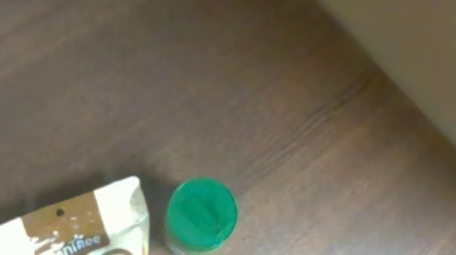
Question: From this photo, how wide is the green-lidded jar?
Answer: Probably around 6.5cm.

